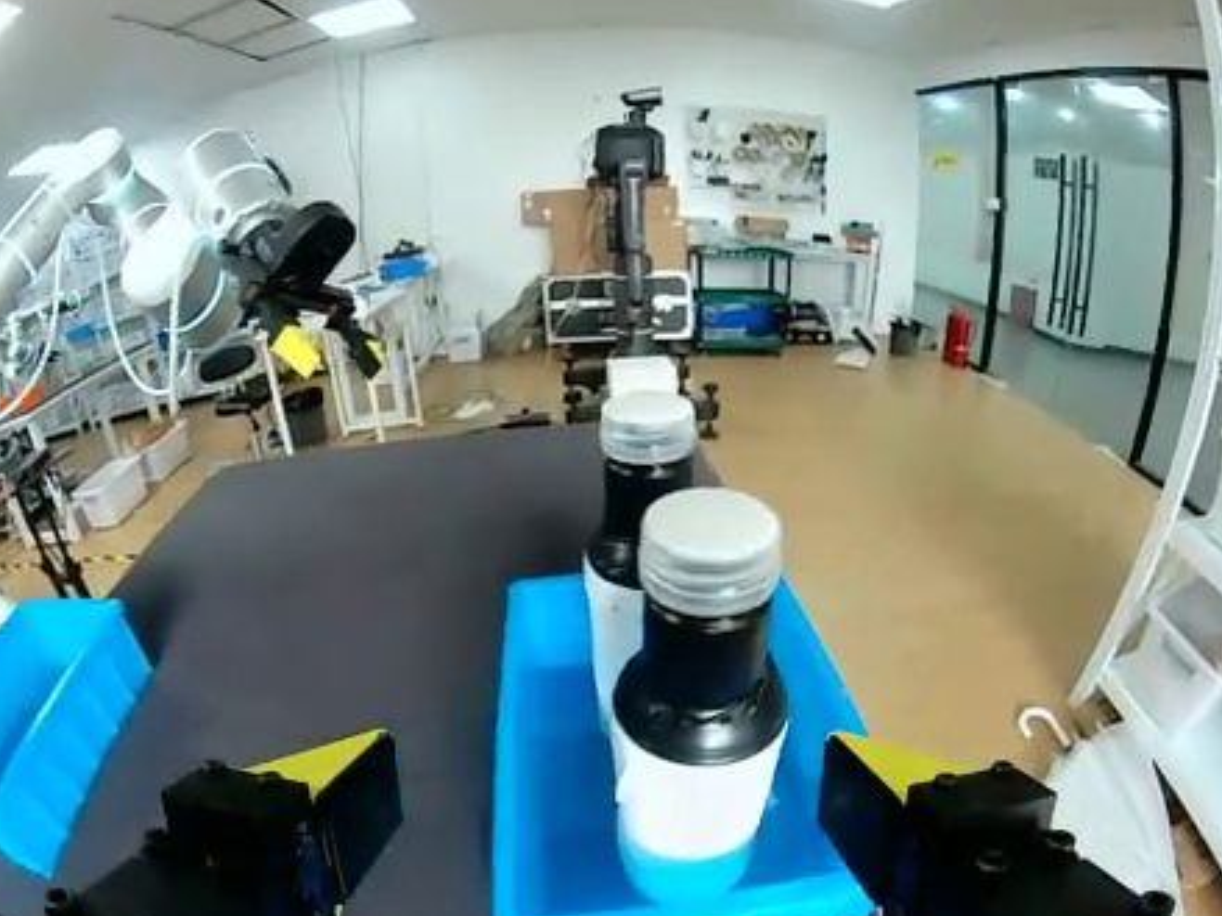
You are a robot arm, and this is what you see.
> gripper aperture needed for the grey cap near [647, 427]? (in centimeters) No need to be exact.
4 cm
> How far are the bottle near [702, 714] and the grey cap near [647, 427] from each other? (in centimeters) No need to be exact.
12 cm
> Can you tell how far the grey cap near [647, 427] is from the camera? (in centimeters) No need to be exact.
24 cm
